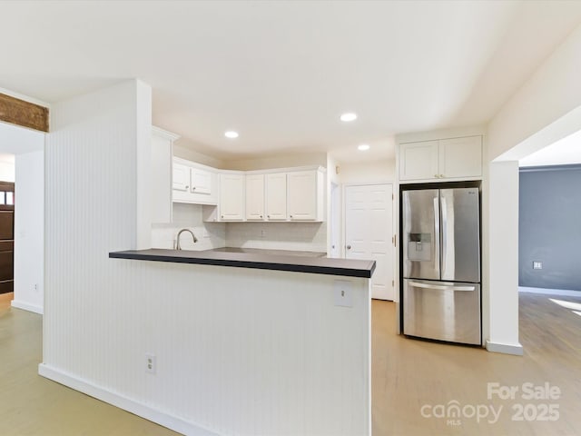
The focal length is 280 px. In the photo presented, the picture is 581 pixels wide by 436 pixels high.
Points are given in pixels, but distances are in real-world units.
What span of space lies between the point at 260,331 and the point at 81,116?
2257 millimetres

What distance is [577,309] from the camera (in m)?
4.39

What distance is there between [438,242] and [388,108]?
165cm

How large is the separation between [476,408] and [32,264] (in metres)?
5.92

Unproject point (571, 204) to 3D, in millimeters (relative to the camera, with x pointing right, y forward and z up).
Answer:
(5348, 5250, 251)

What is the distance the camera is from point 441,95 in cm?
232

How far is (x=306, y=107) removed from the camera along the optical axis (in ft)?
8.41

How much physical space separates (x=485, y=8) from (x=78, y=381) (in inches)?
144

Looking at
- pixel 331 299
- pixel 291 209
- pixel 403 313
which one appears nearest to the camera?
pixel 331 299

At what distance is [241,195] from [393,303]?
3.13 meters

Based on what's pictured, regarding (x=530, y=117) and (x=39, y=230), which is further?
(x=39, y=230)

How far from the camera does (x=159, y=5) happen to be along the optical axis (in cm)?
134

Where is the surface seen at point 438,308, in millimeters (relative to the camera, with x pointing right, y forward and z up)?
(1712, 3201, -1048)

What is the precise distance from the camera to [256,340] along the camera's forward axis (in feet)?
5.39

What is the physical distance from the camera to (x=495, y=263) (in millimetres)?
2971

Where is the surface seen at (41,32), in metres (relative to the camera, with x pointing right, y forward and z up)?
(-1.38, 1.52, 1.03)

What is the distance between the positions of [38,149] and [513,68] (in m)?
5.64

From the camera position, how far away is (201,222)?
4352 mm

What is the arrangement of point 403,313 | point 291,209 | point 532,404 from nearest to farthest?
1. point 532,404
2. point 403,313
3. point 291,209

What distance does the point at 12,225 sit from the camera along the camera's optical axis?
515 centimetres

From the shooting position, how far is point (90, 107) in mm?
2236

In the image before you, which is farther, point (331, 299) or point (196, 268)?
point (196, 268)

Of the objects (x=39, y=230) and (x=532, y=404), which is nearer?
(x=532, y=404)
